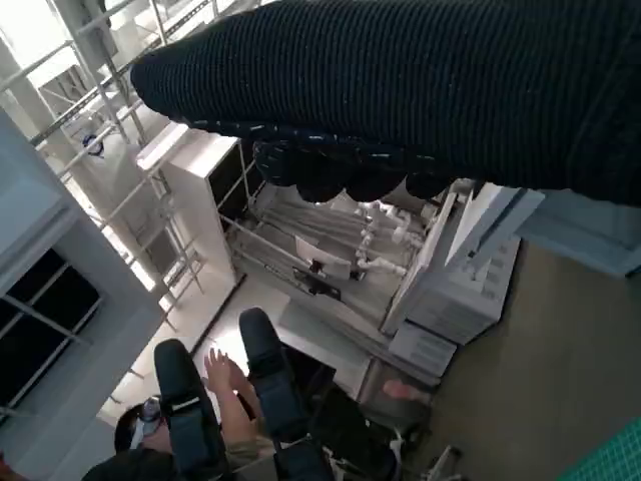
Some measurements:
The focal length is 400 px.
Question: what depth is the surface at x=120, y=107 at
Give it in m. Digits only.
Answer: 2.80

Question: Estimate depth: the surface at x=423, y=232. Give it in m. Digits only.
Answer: 3.87

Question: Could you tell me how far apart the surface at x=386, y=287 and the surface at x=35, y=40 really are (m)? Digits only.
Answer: 3.29

